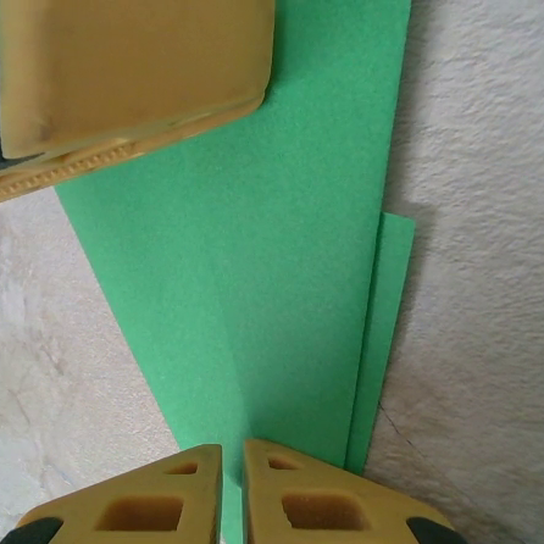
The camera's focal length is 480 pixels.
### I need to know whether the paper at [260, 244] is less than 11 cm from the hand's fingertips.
Yes

